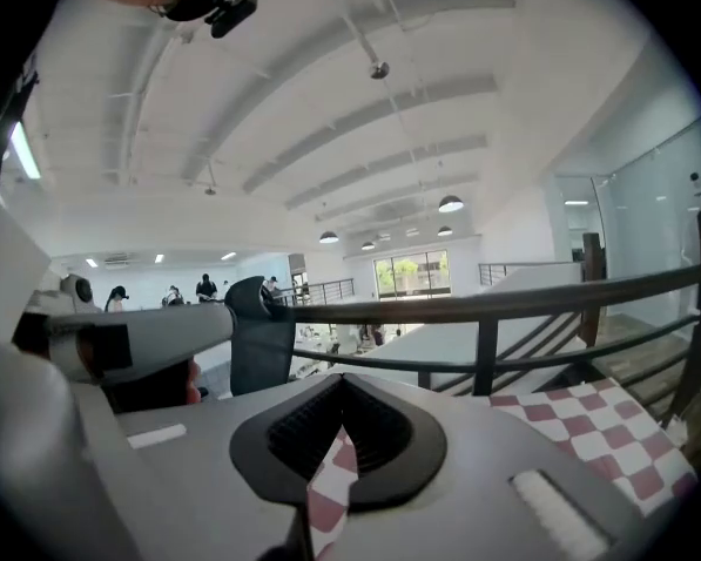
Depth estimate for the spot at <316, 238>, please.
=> The spot at <316, 238> sits about 5.81 m away.
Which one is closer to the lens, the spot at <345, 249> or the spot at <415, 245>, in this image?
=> Closer: the spot at <415, 245>
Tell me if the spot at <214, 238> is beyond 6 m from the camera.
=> No
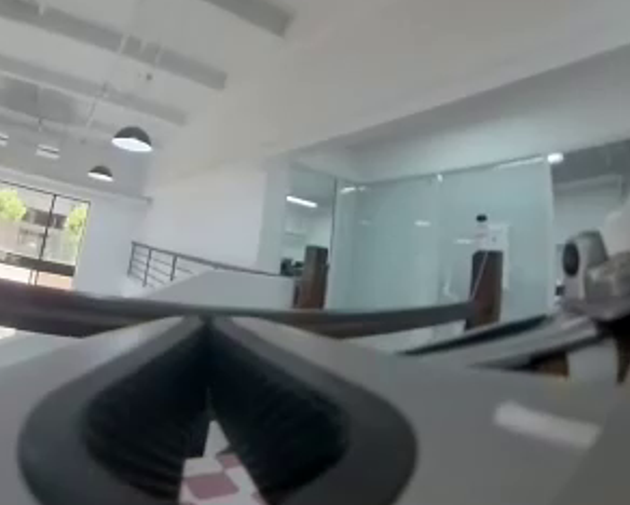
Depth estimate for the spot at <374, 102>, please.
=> The spot at <374, 102> sits about 2.48 m away.
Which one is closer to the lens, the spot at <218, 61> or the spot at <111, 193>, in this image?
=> Closer: the spot at <218, 61>
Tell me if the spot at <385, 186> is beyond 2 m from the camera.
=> Yes
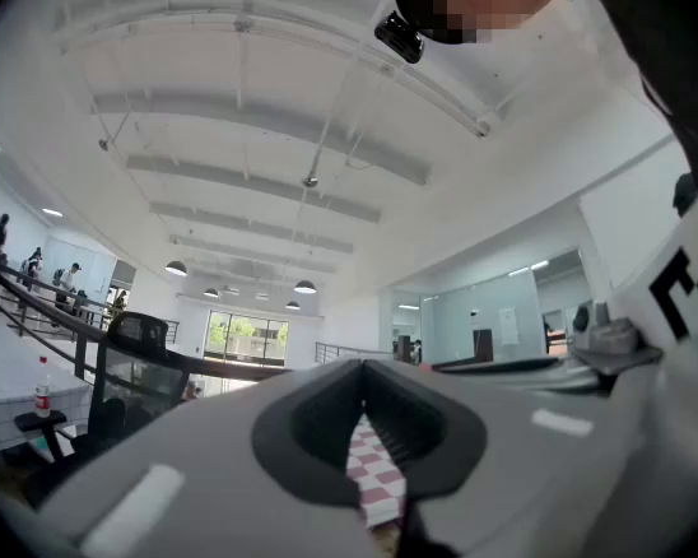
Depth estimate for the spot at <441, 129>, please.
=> The spot at <441, 129> sits about 1.84 m away.
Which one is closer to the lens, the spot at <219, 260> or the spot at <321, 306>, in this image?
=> Closer: the spot at <219, 260>
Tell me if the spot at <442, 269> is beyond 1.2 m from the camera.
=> Yes
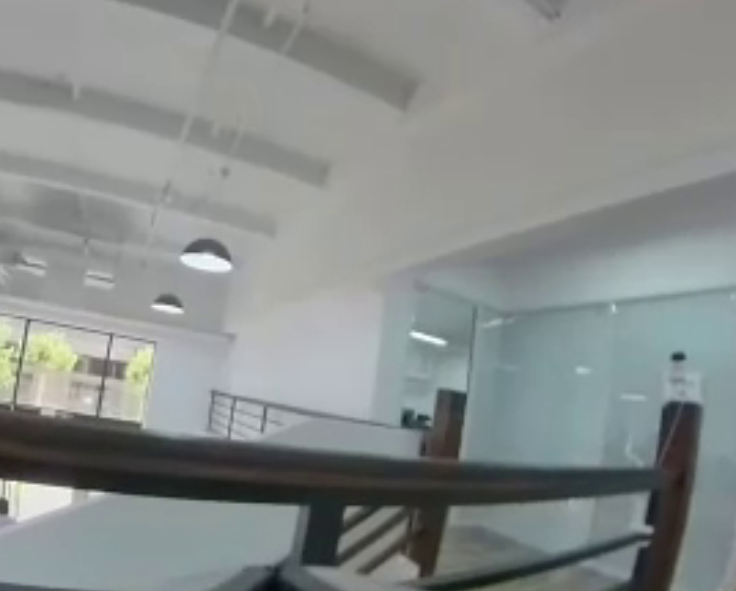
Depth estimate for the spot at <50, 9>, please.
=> The spot at <50, 9> sits about 2.24 m away.
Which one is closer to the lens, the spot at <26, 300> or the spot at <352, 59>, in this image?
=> Closer: the spot at <352, 59>
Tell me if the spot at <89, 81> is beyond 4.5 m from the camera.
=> No
